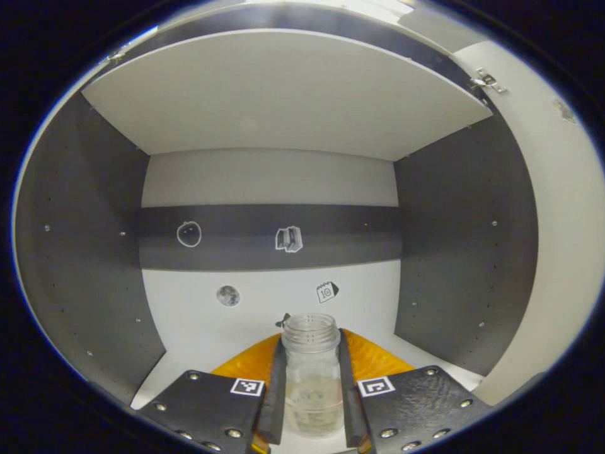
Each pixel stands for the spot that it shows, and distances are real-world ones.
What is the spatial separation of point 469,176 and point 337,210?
24.1 cm

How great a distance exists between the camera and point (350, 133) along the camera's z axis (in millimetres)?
287

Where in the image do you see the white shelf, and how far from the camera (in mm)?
(210, 343), 292 mm

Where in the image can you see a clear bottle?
[311, 385]

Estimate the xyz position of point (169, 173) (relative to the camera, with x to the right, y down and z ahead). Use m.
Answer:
(-0.241, -0.111, 0.294)

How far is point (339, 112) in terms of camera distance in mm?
226

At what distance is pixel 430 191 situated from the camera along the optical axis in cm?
30.1

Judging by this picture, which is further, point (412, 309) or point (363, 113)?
point (412, 309)

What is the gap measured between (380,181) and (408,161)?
8.0 centimetres

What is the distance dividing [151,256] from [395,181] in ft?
1.687

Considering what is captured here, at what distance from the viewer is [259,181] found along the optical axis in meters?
0.332

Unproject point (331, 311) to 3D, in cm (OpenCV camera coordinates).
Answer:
(5.5, 18.4, 35.1)

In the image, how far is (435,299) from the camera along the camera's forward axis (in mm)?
279

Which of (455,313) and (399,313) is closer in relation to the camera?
(455,313)

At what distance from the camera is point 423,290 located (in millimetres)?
312

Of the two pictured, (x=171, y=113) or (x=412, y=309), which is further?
(x=412, y=309)

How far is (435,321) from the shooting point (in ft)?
0.867

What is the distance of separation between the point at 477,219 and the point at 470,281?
4.09 inches

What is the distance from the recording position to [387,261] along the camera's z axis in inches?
15.10
